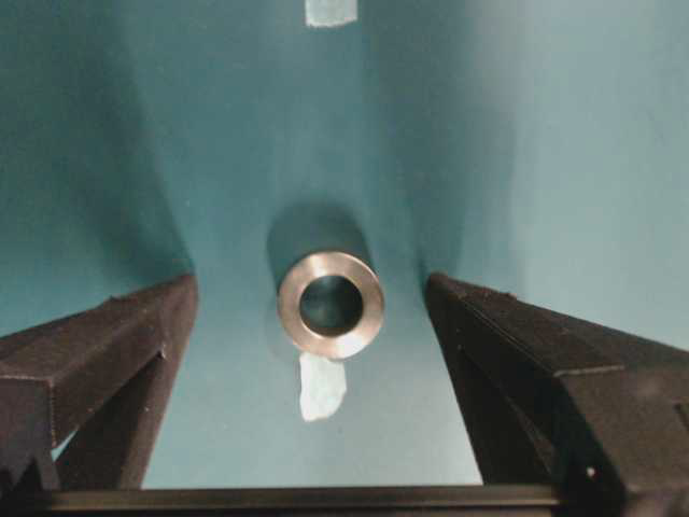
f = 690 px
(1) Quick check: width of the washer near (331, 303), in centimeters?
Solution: 2.3 centimeters
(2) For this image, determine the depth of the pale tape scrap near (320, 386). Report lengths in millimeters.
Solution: 155 millimeters
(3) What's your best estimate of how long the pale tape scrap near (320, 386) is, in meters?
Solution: 0.015 meters
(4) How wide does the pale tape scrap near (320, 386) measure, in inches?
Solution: 0.4 inches
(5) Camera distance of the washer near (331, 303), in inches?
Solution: 6.0 inches
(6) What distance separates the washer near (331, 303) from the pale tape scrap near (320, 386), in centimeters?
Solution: 2.0 centimeters
